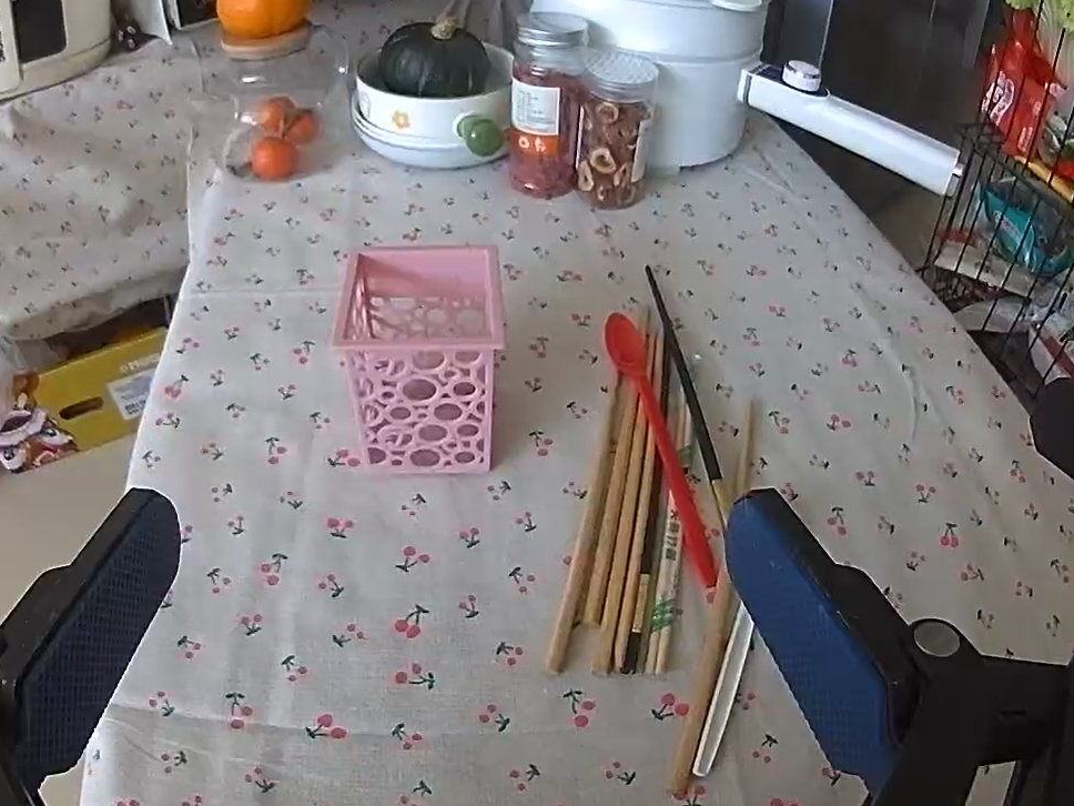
Operator: In a horizontally flipped copy of this photo, which side would the dark squash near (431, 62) be on compared with the long handle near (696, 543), left or right?
Robot: Right.
Operator: To move the long handle onto the spot of the dark squash by the shortest path, which way does it go in the image, right or left?
Robot: Left.
Operator: Applying a synthetic depth-of-field filter focused right near the lens, which would lose less detail, the dark squash or the long handle?
Robot: The long handle.
